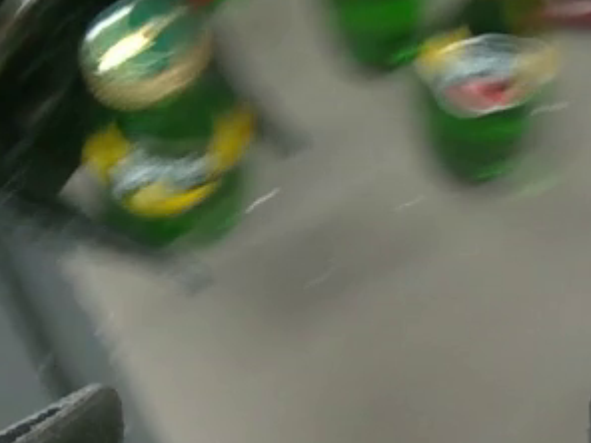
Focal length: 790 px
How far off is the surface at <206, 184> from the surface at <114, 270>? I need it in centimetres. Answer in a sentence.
The estimated distance from the surface at <206, 184> to the surface at <114, 270> is 19.9 cm.
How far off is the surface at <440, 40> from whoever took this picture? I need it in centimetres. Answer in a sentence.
The estimated depth of the surface at <440, 40> from the camera is 37.0 cm.
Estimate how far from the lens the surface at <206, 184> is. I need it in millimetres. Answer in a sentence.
Relative to the camera, the surface at <206, 184> sits at a depth of 306 mm.
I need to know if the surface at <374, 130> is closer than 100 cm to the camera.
yep
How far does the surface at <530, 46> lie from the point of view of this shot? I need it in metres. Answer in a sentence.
The range from the camera to the surface at <530, 46> is 0.362 m.
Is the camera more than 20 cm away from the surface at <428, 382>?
yep
